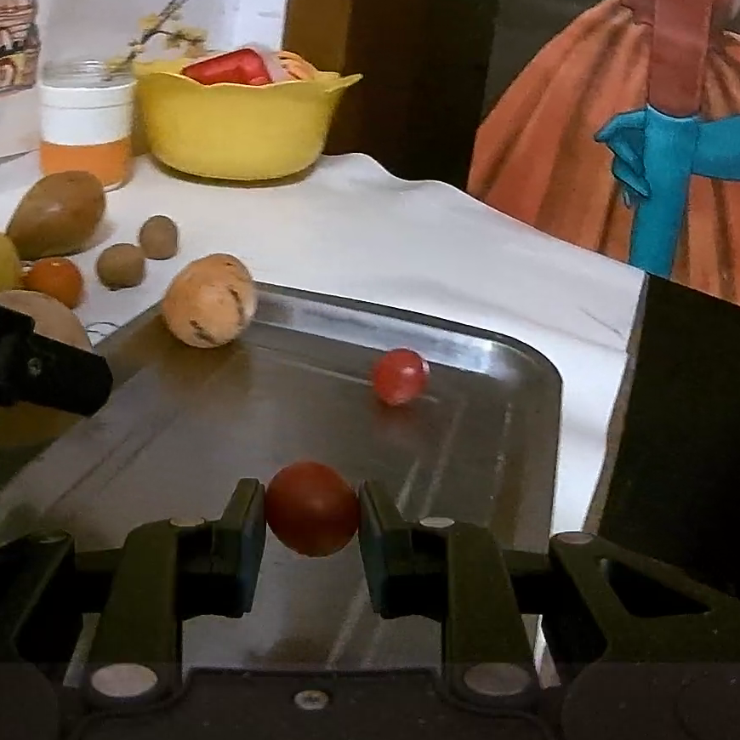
Which side should I shove the metal tray at pixel 188,424 from, right or left, so it slides out of the frame across the more distant side edge?
Answer: Left
Would the small red tomato at pixel 311,503 lead if the small orange at pixel 56,277 and the small red tomato at pixel 311,503 got reeled in toward the camera together?
Answer: Yes
Which way does the metal tray at pixel 188,424 travel if it's shoved outward, away from the photo's middle, left or right?
Answer: Left
Sweeping your eyes across the image from left to right, which do you reach first, the small red tomato at pixel 311,503 or the small orange at pixel 56,277?
Answer: The small orange
Would shifting the small orange at pixel 56,277 to the right, in the camera's view, reduce its clearance from the small red tomato at pixel 311,503?
Answer: Yes
